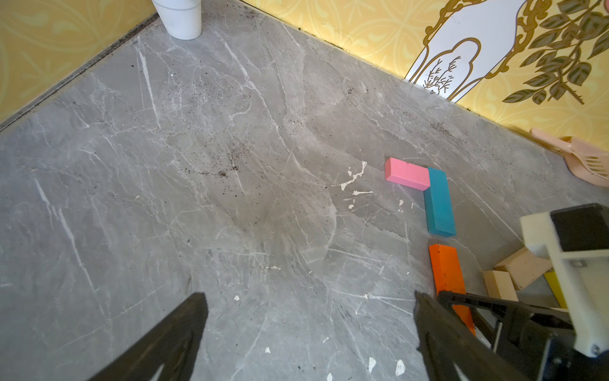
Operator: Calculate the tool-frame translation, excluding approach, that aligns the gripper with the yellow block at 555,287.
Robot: right: 32.7 centimetres / down: 15.1 centimetres
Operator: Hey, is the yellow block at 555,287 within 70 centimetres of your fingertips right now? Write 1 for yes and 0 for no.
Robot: 1
